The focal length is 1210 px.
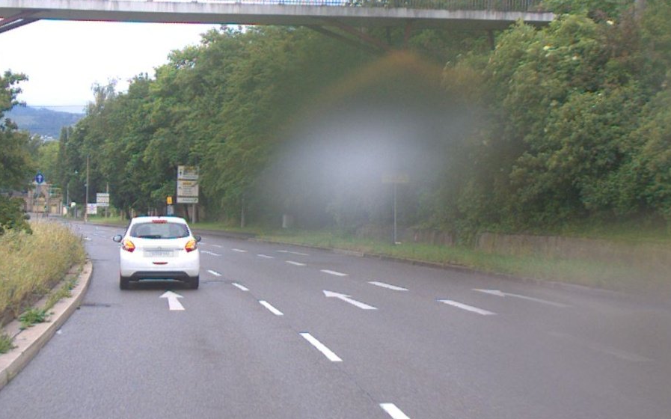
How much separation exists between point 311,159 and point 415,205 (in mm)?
22734

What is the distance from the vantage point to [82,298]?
819 inches

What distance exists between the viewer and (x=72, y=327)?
1633cm

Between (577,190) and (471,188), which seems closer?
(577,190)

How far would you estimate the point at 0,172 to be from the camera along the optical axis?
75.6 ft

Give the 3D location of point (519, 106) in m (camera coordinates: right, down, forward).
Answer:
(4.61, -2.46, 30.85)

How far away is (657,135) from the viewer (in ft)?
84.6

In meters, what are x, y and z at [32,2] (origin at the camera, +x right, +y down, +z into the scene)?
(-9.96, -6.50, 39.16)

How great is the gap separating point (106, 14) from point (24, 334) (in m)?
27.8

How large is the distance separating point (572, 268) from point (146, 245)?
903cm

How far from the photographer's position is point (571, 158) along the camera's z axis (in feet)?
89.0

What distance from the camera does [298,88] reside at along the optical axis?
230 ft

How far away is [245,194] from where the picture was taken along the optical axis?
77070mm

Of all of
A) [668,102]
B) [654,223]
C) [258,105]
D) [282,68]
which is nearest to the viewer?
[668,102]

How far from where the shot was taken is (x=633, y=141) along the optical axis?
2676 cm

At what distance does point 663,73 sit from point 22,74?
15.6 metres

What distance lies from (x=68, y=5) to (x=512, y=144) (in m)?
15.7

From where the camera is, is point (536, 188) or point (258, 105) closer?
point (536, 188)

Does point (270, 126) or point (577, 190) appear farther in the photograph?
point (270, 126)

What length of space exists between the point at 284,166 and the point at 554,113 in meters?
41.5

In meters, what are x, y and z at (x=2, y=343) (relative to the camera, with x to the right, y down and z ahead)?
(-3.38, 1.30, 12.09)

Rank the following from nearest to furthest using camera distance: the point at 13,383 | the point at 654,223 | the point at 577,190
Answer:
the point at 13,383
the point at 654,223
the point at 577,190

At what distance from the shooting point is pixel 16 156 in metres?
22.8
